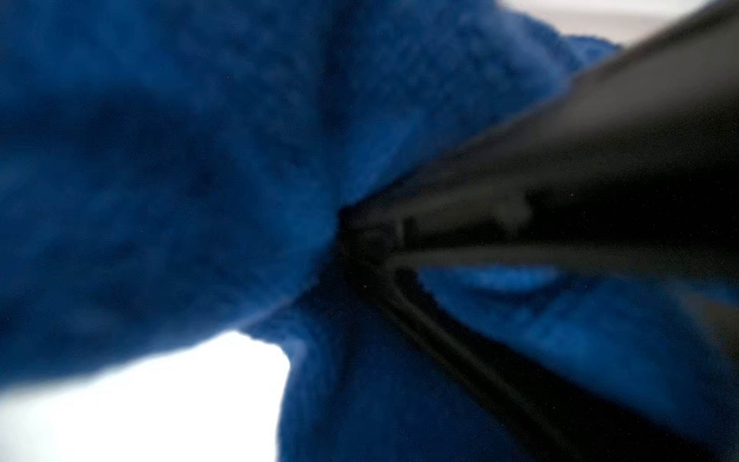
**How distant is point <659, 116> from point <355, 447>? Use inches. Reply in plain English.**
The distance is about 3.0 inches.

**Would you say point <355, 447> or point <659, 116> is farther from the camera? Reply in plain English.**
I think point <355, 447>.

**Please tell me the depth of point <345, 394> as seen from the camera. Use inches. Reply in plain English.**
It's roughly 2.3 inches from the lens.

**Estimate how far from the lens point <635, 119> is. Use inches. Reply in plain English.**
1.4 inches, roughly.

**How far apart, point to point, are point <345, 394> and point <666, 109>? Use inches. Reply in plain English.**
2.8 inches

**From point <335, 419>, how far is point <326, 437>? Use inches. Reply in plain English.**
Estimated: 0.3 inches.

